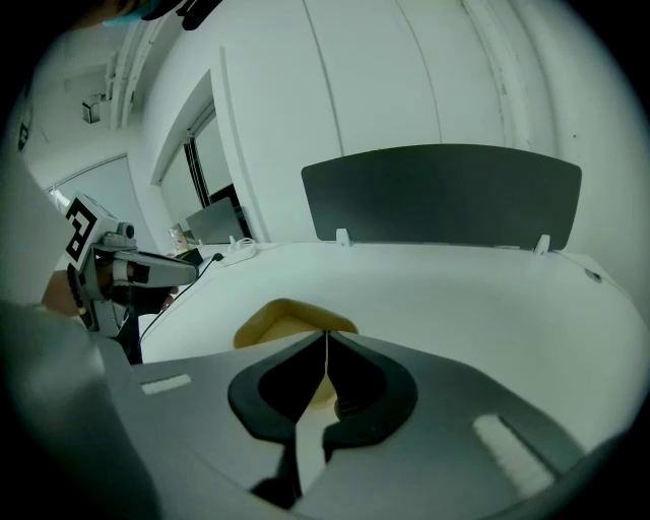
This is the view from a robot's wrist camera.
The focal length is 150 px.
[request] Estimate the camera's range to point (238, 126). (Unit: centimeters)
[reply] 51.7 cm
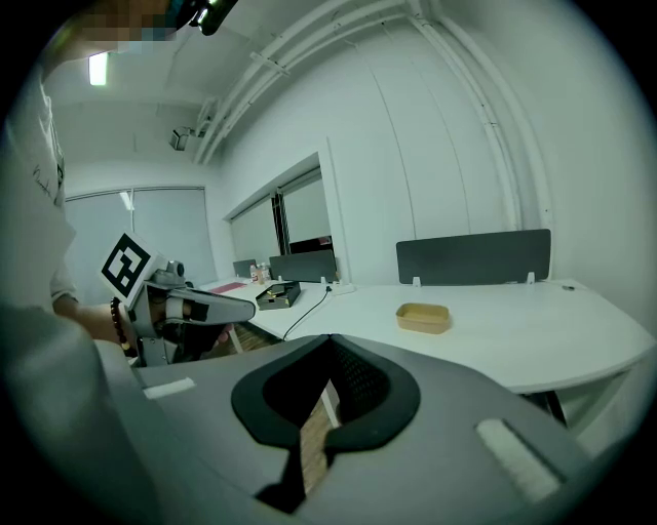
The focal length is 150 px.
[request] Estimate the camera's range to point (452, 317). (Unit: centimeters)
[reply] 44.6 cm
